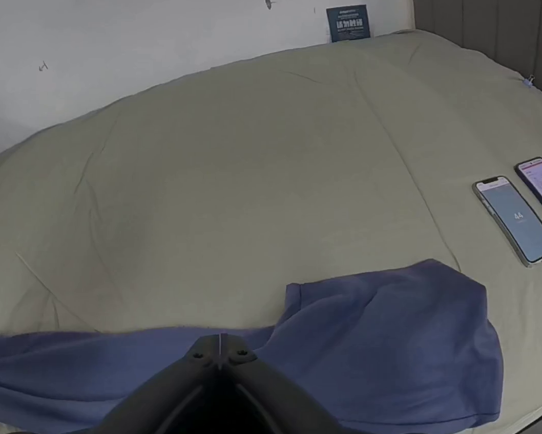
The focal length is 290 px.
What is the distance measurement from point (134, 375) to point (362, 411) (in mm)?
212

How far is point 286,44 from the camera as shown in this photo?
1044mm

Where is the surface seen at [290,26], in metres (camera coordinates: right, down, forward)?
(0.106, -0.744, 0.996)

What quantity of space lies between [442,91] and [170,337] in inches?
27.19

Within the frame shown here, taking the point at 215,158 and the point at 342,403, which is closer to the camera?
the point at 342,403

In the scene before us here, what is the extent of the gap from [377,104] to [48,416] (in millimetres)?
701

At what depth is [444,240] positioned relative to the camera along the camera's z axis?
319 mm

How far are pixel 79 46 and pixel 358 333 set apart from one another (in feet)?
4.33

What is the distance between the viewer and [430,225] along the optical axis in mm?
337

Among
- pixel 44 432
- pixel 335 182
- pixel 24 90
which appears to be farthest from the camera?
pixel 24 90

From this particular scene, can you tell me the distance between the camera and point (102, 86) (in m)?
1.01

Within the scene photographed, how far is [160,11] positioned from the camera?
0.86 m

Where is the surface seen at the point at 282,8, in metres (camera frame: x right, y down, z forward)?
(0.075, -0.798, 0.941)

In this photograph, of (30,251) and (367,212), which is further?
(30,251)

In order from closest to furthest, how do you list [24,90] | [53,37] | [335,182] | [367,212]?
[367,212] → [335,182] → [53,37] → [24,90]

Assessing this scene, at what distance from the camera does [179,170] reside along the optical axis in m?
0.50

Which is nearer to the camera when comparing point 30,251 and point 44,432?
point 44,432

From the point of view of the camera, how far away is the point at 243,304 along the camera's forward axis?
30.7cm

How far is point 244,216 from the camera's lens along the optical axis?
398 millimetres

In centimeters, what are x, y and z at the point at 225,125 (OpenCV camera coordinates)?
(-9.3, -19.4, 59.1)

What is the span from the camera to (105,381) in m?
0.23

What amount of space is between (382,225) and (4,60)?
155.5 centimetres

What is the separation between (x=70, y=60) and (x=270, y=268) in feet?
4.03
